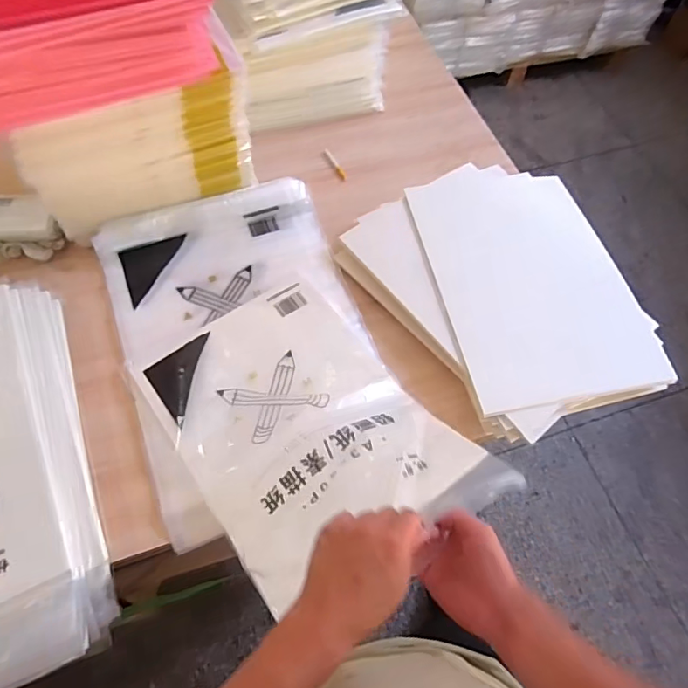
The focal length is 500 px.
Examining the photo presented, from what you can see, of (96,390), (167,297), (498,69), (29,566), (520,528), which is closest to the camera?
(29,566)

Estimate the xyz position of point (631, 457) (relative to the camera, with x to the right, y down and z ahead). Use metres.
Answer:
(0.839, 0.330, 1.468)

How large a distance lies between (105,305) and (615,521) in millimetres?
1385

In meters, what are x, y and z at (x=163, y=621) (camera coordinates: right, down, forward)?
(-0.425, 0.653, 1.185)

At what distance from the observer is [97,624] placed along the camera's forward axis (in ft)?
1.734

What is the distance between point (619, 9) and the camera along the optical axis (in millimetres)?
2088

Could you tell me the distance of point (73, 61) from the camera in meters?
0.561

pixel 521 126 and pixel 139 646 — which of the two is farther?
pixel 521 126

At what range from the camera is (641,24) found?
218.9cm

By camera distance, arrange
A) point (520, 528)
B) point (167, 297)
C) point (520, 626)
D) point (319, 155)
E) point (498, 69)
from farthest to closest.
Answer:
point (498, 69) > point (520, 528) > point (319, 155) > point (167, 297) > point (520, 626)

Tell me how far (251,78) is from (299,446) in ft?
2.124

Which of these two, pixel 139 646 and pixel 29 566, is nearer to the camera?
pixel 29 566

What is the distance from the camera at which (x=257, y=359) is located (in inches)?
27.83

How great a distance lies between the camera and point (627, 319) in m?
0.750

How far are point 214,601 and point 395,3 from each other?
4.356 ft

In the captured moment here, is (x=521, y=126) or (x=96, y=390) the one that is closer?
(x=96, y=390)

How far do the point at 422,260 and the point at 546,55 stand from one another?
1943mm

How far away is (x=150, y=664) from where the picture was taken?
116.8 centimetres

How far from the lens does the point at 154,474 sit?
64.7cm

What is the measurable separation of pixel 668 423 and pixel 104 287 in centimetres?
156.3

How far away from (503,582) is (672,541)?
48.04 inches

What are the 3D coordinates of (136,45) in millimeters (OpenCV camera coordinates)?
(-237, -341, 576)

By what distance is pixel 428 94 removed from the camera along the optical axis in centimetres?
102.9
